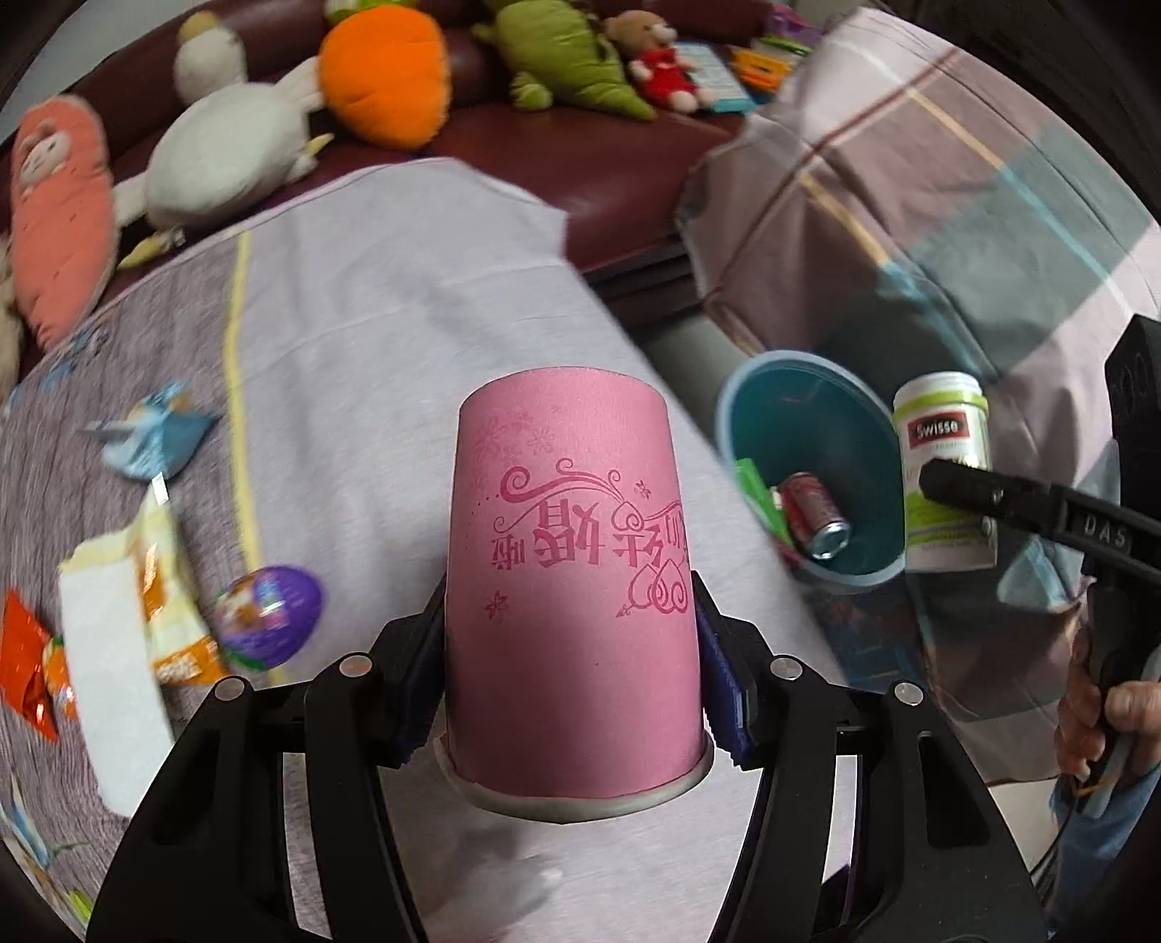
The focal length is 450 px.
(1) Teleop here, how wide is the inverted pink paper cup so I can set the jaws? Give it in millimeters.
Solution: 52 millimeters
